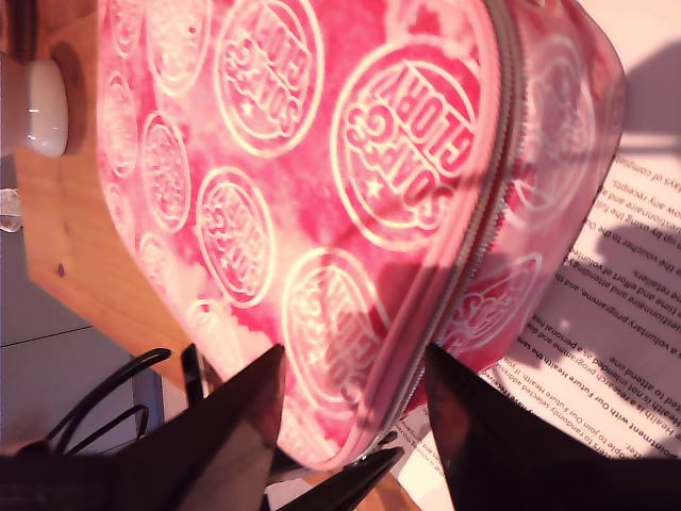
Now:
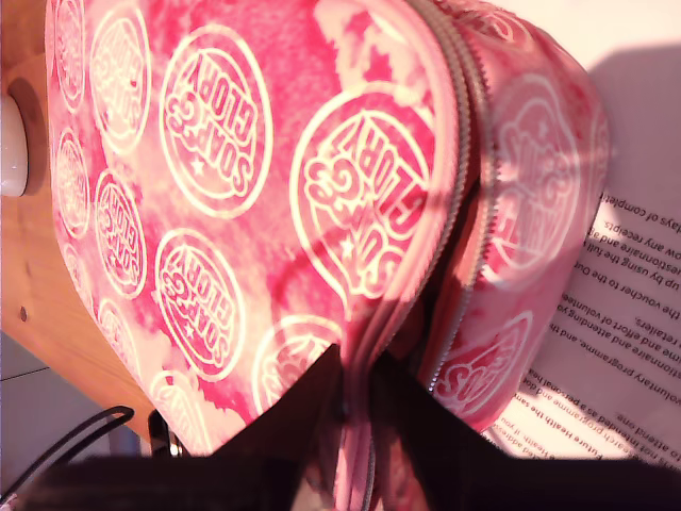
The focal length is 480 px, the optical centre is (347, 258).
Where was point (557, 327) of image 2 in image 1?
[561, 277]
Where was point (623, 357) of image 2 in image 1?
[619, 305]
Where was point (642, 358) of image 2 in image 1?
[636, 306]
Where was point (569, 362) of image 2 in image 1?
[571, 310]
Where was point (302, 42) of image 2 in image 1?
out of view
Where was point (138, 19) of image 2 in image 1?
out of view
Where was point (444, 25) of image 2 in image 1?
out of view
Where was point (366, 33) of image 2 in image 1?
out of view
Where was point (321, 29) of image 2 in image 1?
out of view
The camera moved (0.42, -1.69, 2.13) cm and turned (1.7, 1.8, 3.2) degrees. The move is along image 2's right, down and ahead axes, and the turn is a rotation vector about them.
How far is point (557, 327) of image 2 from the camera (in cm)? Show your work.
Match in image 1: (561, 277)
Lens distortion: small
Corrected for the turn = (561, 277) rotated by (-1.7, -1.8, -3.2) degrees = (545, 280)
Shift in y = 280 - 327 = -47 px
Pixels from centre = 280 - 258 = 22 px
Depth = (focal length × move down - pixels from centre × move ahead) / shift = (480 × (-1.69) - 22 × 2.13) / (-47) = (-811.2 - 46.86) / (-47) = -858.06 / (-47) = 18.3 cm
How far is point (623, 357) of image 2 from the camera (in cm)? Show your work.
Match in image 1: (619, 305)
Lens distortion: small
Corrected for the turn = (619, 305) rotated by (-1.7, -1.8, -3.2) degrees = (603, 304)
Shift in y = 304 - 357 = -53 px
Pixels from centre = 304 - 258 = 46 px
Depth = (focal length × move down - pixels from centre × move ahead) / shift = (480 × (-1.69) - 46 × 2.13) / (-53) = (-811.2 - 97.98) / (-53) = -909.18 / (-53) = 17.2 cm
